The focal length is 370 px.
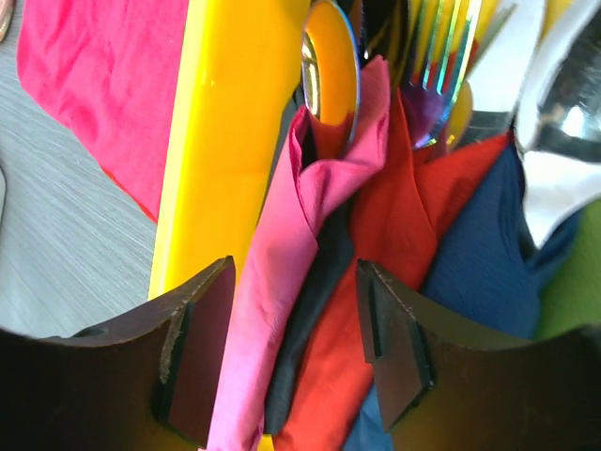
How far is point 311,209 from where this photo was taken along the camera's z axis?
13.2 centimetres

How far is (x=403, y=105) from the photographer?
0.480 ft

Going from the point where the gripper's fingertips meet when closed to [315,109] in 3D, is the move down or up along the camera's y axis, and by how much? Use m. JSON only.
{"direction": "up", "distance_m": 0.059}

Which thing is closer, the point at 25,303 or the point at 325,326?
the point at 325,326

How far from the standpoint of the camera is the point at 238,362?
15.9 cm

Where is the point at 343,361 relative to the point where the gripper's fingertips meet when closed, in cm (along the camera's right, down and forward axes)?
(2.0, 3.8, 0.1)

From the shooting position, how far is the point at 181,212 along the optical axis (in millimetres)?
159

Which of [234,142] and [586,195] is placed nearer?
[586,195]

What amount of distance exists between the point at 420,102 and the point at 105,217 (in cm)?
29.5

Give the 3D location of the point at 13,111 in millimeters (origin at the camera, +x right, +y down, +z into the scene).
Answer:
(-361, -142, 455)

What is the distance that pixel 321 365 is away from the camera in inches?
6.15

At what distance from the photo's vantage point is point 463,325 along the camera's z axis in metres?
0.081

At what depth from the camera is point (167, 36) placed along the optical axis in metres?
0.210

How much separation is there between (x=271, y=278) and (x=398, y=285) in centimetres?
5.4

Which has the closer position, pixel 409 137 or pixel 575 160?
pixel 575 160

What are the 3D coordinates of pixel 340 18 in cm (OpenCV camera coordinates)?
(1.2, -6.6, 11.6)

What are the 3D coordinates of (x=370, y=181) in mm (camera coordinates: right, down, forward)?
(28, -18, 150)

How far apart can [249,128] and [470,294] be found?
11.3 cm

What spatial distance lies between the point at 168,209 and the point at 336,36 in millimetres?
97

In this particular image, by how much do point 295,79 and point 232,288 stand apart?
10.0 cm

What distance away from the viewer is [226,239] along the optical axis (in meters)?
0.184

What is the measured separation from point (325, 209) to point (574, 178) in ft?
0.252

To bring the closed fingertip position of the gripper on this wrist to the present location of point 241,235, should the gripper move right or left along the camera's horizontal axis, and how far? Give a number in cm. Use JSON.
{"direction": "left", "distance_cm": 2.8}

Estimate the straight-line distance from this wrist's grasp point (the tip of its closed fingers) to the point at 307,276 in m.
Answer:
0.011

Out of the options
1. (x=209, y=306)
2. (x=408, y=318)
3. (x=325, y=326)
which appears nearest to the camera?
(x=408, y=318)

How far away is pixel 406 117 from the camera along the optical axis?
14.6 centimetres

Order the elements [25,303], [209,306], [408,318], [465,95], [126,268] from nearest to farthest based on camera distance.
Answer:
[408,318] < [209,306] < [465,95] < [126,268] < [25,303]
